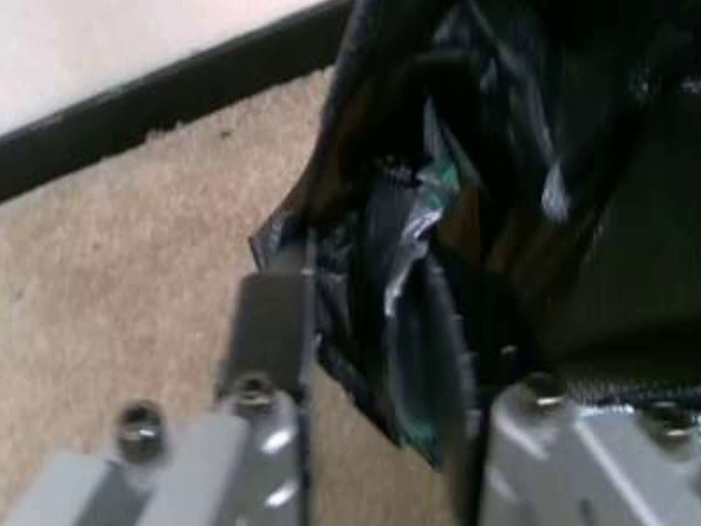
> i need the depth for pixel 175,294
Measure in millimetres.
about 459 mm
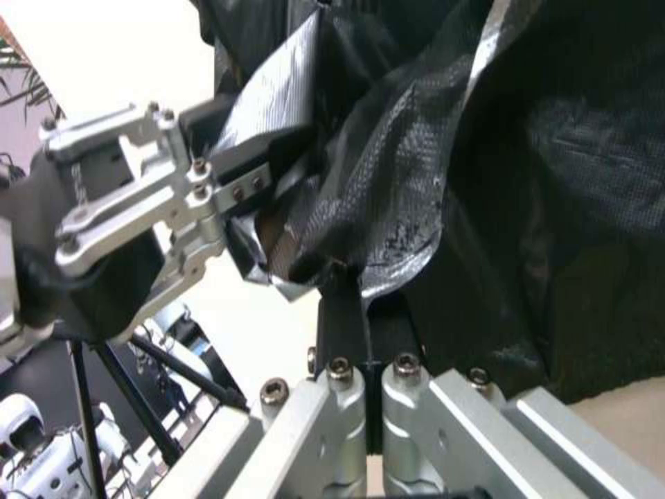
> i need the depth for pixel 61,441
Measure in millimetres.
about 1255 mm
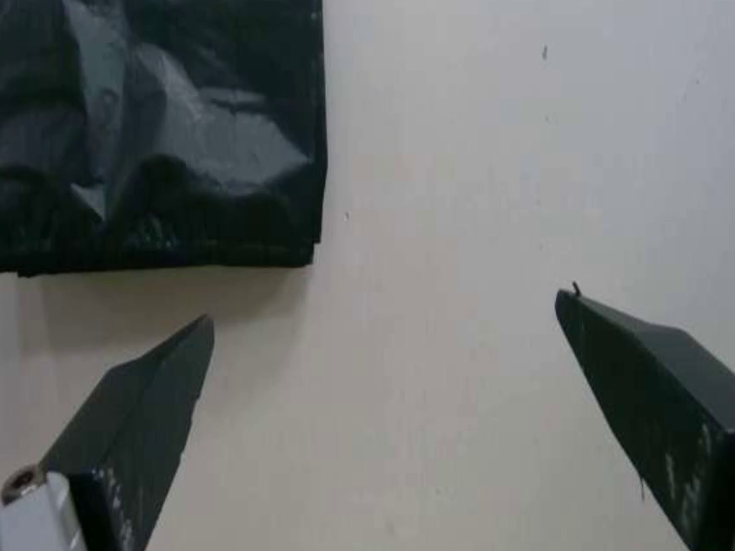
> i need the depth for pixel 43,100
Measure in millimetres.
about 381 mm
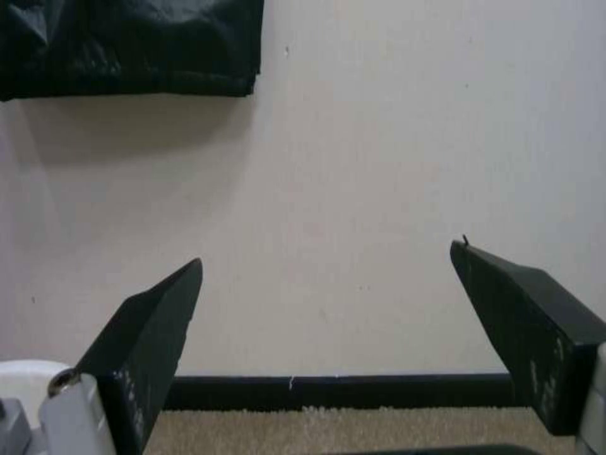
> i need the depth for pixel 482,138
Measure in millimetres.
about 452 mm
